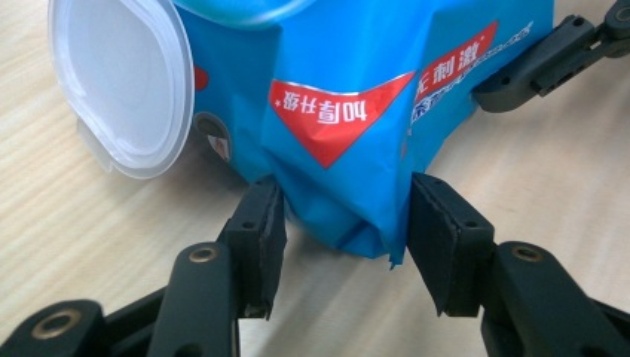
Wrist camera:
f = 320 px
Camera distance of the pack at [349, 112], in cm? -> Somewhere near 7.2 cm.
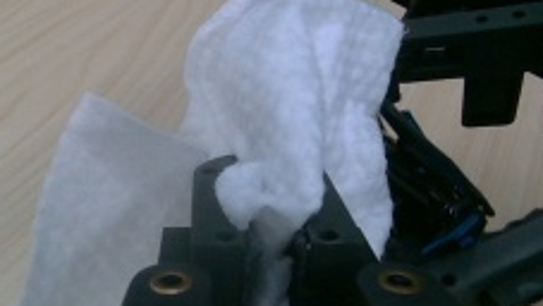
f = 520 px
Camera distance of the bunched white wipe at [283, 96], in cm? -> Somewhere near 9.9 cm.
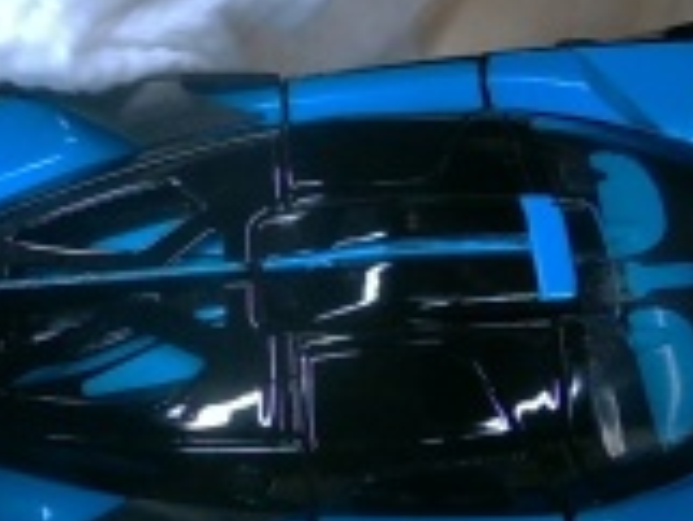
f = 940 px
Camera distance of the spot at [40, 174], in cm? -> Somewhere near 9.5 cm.
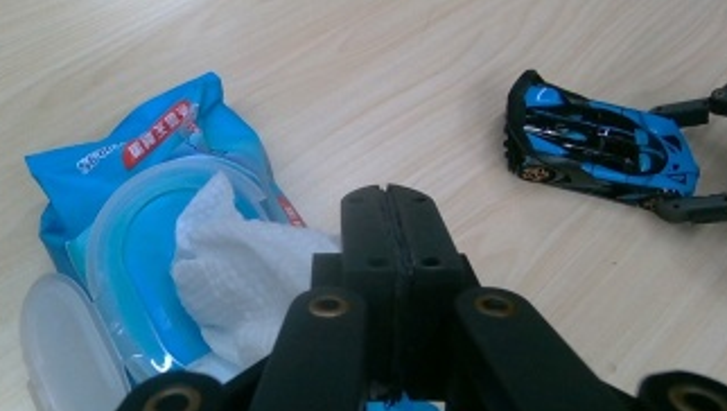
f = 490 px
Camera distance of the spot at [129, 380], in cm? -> Somewhere near 19.1 cm.
